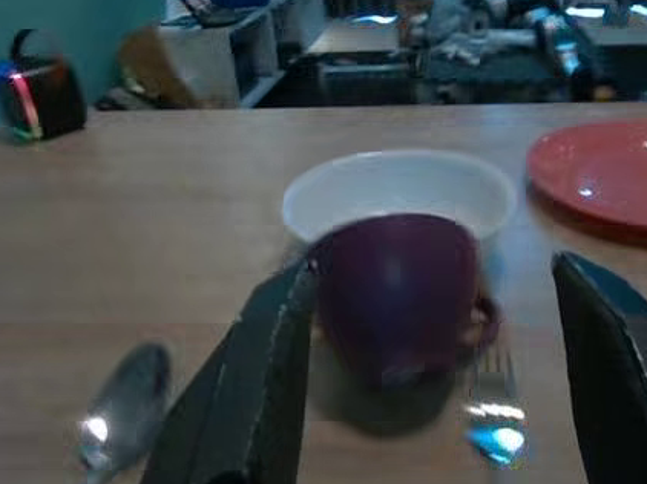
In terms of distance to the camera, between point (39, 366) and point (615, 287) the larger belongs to point (39, 366).
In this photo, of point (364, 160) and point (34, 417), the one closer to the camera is point (34, 417).
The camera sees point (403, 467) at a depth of 30cm.
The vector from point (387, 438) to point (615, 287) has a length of 25cm.
